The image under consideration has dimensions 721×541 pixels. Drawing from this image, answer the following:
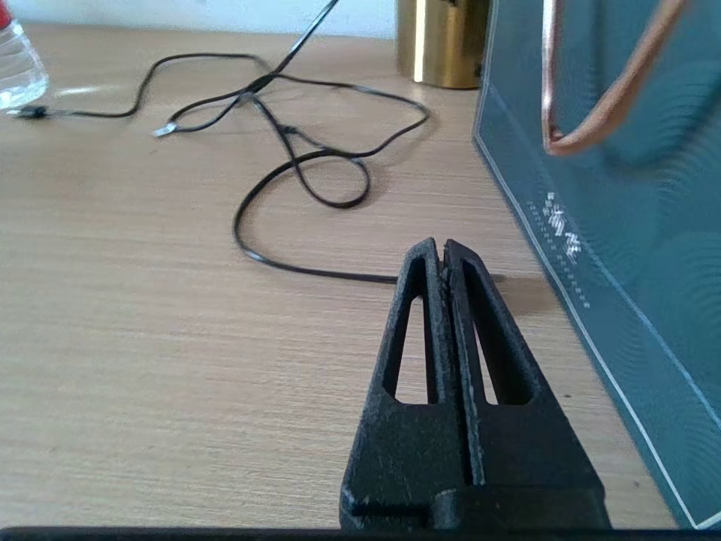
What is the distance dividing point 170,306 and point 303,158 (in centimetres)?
15.2

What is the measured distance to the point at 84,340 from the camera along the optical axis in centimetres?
26.2

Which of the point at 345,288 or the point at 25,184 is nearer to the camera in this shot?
the point at 345,288

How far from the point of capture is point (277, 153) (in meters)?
0.38

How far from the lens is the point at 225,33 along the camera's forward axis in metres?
0.52

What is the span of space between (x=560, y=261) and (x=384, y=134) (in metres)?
0.19

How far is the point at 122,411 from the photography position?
0.759 feet

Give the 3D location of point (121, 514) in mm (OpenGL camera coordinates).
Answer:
(-94, -97, -198)

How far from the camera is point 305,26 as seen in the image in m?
0.52

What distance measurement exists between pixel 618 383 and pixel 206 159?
1.028 ft

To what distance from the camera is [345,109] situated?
0.41 meters

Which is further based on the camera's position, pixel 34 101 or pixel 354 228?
pixel 34 101

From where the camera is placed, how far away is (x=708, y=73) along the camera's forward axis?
5.64 inches

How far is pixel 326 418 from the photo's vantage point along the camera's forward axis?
0.22m

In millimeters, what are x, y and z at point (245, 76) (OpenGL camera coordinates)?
(-105, 180, -457)

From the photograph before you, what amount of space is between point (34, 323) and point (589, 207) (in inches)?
11.52

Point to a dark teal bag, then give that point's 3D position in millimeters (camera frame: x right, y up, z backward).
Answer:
[706,226], at (115, 15, -150)

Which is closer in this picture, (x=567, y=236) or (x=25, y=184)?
(x=567, y=236)
